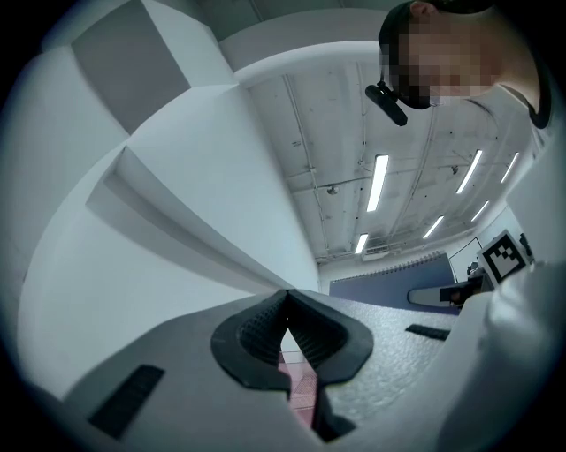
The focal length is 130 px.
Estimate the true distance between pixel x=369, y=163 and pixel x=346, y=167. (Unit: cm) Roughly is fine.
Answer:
49 cm.
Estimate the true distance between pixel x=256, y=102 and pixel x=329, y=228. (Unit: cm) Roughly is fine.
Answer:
335 cm.
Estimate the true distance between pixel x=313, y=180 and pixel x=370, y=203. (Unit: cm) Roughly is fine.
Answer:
122 cm.
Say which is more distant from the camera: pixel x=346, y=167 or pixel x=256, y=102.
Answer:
Pixel x=346, y=167.
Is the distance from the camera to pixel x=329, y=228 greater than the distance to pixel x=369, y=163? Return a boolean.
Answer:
True
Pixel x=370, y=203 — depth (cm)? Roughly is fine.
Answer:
225 cm.
